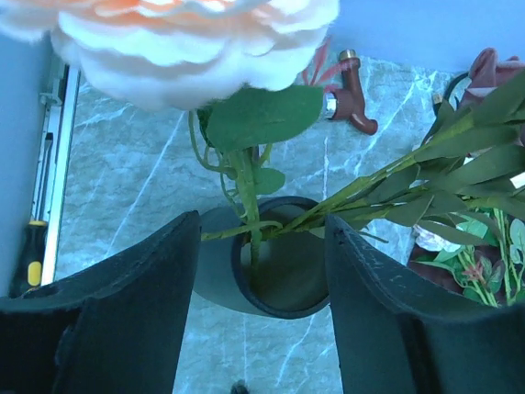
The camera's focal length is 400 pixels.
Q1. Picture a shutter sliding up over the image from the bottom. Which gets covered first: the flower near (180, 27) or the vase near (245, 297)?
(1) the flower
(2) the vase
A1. (2) the vase

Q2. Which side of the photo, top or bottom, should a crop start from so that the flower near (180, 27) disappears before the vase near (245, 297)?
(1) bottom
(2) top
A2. (2) top

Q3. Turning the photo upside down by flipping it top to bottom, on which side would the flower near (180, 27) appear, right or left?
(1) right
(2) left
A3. (2) left

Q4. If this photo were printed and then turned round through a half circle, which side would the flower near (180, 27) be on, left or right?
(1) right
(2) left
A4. (1) right

